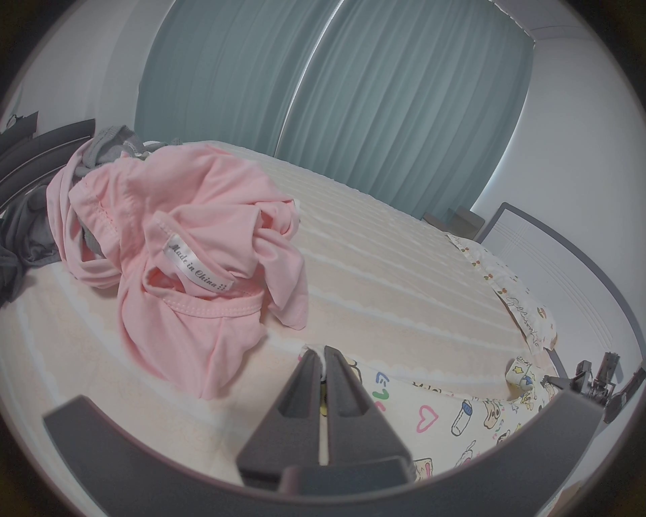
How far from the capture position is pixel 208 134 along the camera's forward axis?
1.026 m

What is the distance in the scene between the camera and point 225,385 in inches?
3.98

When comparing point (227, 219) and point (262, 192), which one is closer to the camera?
point (227, 219)

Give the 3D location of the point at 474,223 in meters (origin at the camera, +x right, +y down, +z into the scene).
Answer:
(1.186, -0.268, 1.067)

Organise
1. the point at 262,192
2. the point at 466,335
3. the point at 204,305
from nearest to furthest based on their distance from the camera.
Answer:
1. the point at 204,305
2. the point at 262,192
3. the point at 466,335

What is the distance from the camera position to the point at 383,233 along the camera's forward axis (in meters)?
0.500

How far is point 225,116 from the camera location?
0.957 m

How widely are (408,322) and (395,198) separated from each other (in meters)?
1.251

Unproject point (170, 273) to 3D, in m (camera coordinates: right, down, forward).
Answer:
(-0.092, 0.009, 0.086)

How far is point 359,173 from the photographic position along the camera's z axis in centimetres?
116.2

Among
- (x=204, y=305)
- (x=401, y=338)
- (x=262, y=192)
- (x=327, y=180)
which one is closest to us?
(x=204, y=305)

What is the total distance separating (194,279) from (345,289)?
0.184m

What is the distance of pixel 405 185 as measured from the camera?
119.0 centimetres

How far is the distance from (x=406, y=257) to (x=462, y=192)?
4.484ft

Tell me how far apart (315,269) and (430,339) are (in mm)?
197

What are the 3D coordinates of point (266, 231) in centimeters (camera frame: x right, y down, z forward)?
(-4.0, -1.9, 12.3)

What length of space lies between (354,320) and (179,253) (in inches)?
7.20

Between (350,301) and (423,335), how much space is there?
0.119 m

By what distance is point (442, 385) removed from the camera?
0.153 meters

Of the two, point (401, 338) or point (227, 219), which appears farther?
point (401, 338)

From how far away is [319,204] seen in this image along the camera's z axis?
1.629 ft

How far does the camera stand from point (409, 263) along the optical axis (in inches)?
15.62

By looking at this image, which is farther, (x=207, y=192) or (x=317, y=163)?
(x=317, y=163)
